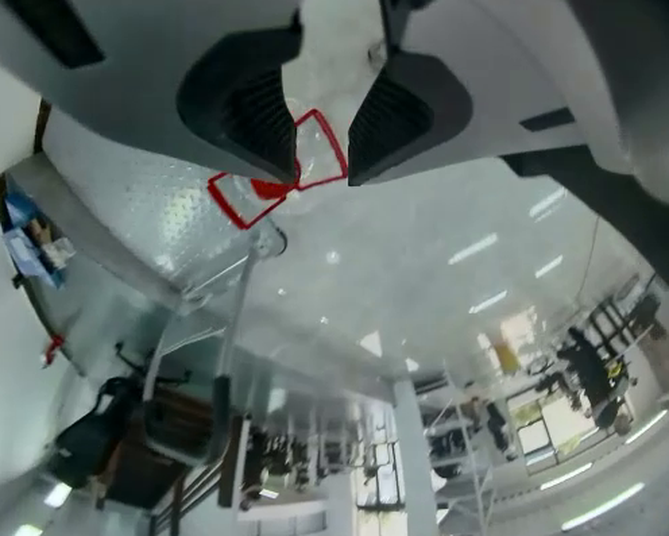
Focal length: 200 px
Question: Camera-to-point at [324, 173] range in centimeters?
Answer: 73.7 centimetres

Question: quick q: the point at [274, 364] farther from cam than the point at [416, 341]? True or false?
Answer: false

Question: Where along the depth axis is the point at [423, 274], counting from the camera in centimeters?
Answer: 108.1 centimetres

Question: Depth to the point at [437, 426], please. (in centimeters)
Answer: 194.4 centimetres

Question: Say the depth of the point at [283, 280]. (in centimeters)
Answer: 105.1 centimetres

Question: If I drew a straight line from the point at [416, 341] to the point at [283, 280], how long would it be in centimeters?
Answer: 117.1 centimetres

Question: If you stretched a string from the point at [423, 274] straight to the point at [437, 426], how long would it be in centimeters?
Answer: 221.8 centimetres

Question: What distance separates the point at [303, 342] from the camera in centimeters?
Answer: 140.7 centimetres

